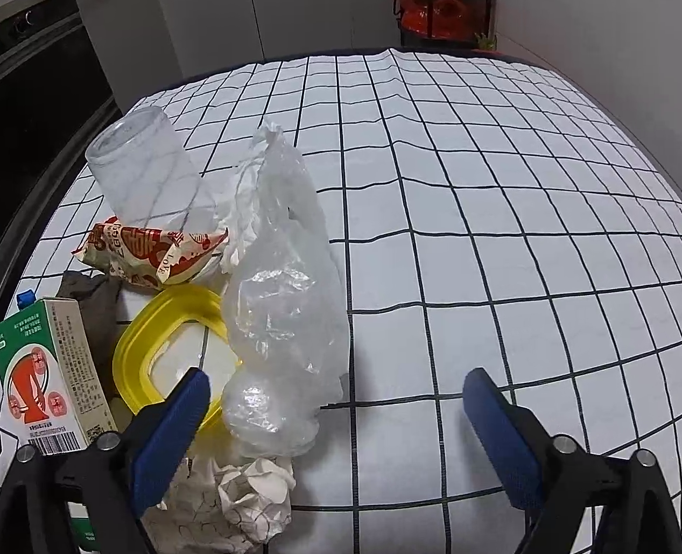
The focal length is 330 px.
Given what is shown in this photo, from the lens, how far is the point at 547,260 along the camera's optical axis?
179 mm

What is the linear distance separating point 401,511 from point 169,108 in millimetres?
484

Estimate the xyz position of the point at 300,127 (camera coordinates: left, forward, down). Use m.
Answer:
(0.037, 0.282, -0.138)

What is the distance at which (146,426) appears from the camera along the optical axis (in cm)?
7.2

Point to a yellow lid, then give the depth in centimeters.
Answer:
[156, 343], 16.2 centimeters

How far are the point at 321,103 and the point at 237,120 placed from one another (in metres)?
0.09

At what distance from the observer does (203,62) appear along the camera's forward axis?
1051mm

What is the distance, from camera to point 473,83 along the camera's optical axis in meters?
0.33

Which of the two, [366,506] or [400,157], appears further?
[400,157]

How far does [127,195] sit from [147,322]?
0.07 m

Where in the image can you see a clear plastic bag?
[285, 300]

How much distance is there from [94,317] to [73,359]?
50 mm

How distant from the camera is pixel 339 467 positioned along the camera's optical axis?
0.12 m

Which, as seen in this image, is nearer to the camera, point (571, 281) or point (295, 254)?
point (295, 254)

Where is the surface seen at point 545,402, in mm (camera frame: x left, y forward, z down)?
(-100, 131, 60)

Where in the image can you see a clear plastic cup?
(148, 170)

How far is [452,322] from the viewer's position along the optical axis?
160 mm

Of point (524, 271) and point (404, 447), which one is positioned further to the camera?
point (524, 271)

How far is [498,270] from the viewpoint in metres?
0.18

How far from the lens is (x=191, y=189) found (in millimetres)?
167

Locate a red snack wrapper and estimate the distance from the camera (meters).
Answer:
[148,251], 0.152 meters
